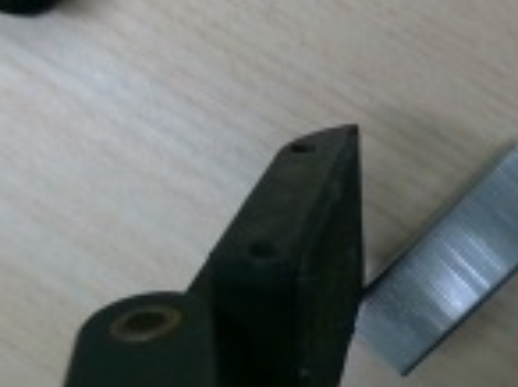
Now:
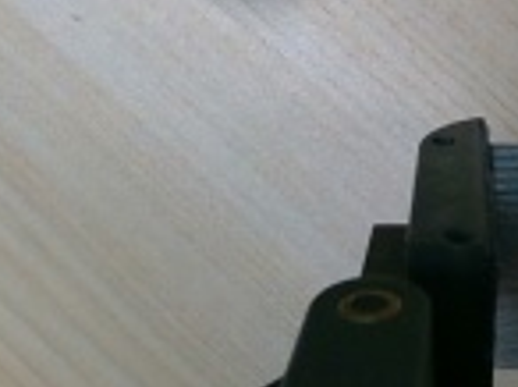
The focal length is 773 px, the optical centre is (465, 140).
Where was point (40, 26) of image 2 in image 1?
out of view
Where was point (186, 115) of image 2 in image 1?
out of view
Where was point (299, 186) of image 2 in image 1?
[130, 252]
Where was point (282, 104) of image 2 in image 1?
[89, 157]
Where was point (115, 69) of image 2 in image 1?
out of view
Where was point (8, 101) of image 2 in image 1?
out of view
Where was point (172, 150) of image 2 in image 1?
out of view
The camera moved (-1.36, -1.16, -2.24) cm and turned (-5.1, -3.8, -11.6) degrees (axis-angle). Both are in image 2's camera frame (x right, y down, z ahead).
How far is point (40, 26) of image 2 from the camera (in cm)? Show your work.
Match in image 1: out of view, so can't triangulate
Depth by eye ≈ 14.1 cm
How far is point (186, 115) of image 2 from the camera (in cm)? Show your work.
Match in image 1: out of view, so can't triangulate
Depth by eye ≈ 14.1 cm
